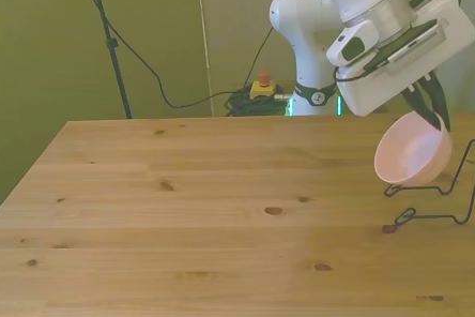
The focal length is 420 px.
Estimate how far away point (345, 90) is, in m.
0.588
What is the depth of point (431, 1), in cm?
57.8
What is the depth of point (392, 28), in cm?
54.7
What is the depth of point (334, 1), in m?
0.568
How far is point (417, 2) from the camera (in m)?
0.576
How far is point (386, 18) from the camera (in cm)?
54.3
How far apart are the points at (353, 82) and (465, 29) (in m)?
0.166
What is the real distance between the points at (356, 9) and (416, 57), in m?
0.112
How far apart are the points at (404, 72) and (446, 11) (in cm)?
9.4
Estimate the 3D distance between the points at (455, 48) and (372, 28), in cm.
12.9
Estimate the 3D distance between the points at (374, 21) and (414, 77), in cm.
10.4
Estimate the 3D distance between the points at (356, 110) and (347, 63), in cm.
7.1
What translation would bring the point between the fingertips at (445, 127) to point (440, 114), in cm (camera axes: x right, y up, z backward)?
-1.6, 1.9, 1.7
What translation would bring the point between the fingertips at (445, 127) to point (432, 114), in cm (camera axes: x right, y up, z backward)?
-2.7, 1.9, 1.8
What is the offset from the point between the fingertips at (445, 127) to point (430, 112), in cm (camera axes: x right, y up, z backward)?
-3.0, 2.1, 1.9
